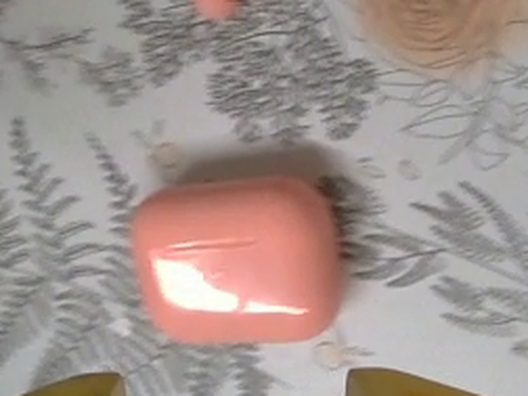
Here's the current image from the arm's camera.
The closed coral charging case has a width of 6 cm.
